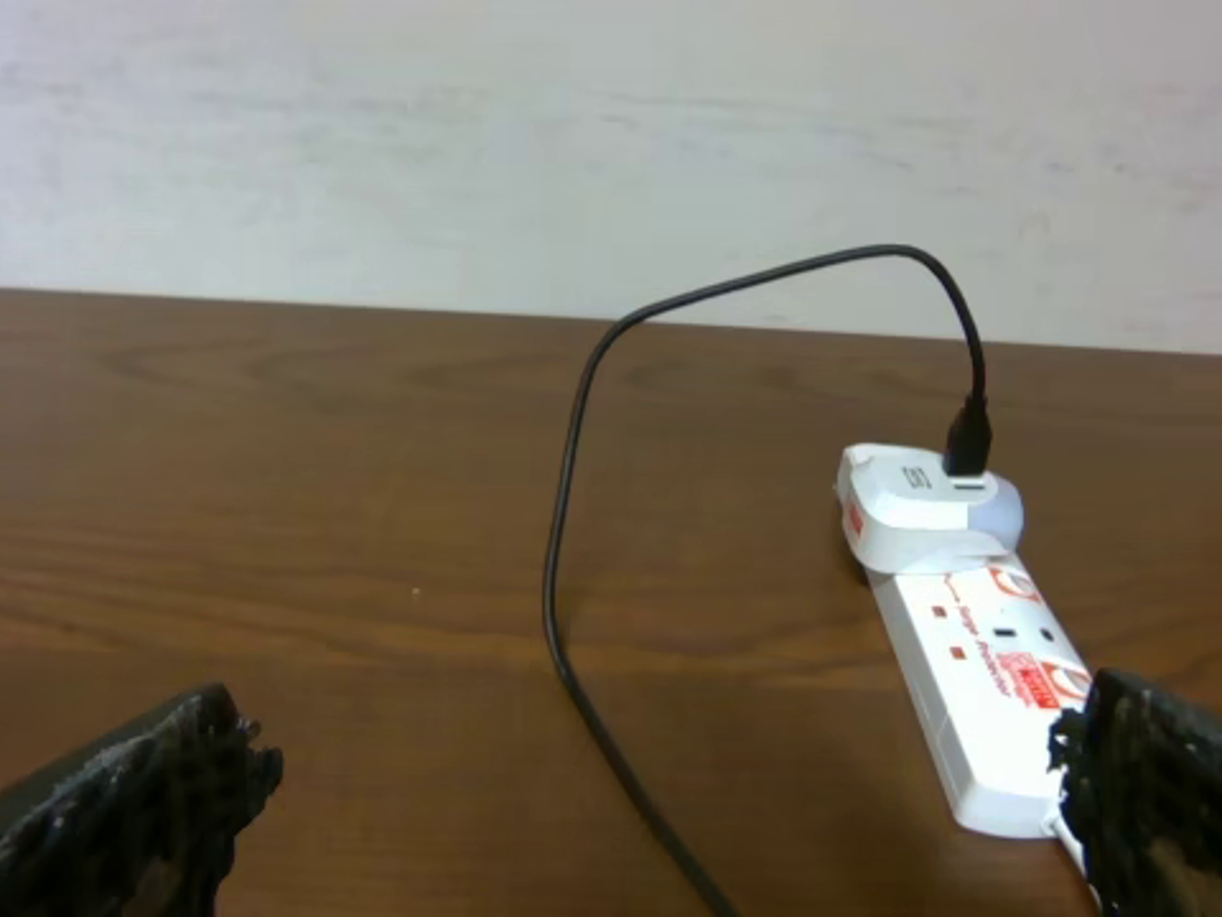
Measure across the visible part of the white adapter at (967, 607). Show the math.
Actual span ~ 16.1 cm
Edges: (906, 450), (1055, 832)
Span in pixels = sqrt((1055 - 906)**2 + (832 - 450)**2) = 410 px
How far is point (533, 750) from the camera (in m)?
0.283
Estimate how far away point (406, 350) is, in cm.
54.8
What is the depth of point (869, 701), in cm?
30.9
